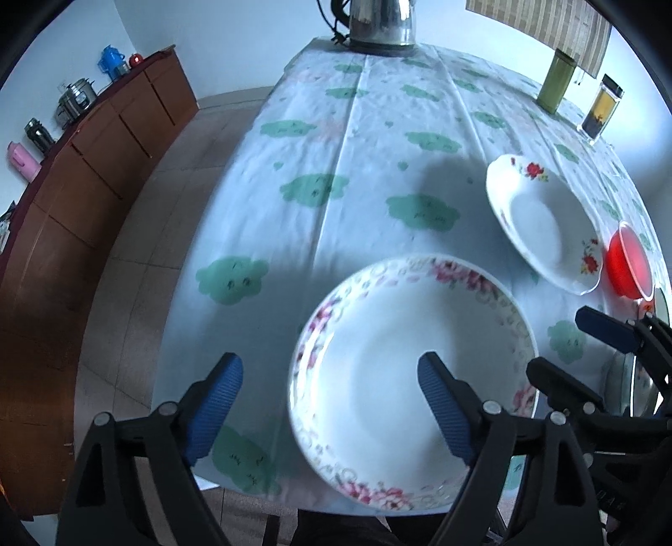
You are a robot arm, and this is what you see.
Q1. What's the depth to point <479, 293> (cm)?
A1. Approx. 16.5 centimetres

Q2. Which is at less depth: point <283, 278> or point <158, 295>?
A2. Point <283, 278>

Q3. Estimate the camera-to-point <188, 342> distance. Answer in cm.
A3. Approx. 19.3 centimetres

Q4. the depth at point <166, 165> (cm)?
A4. Approx. 147.7 centimetres

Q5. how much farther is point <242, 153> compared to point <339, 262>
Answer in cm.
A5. Approx. 5.8 centimetres

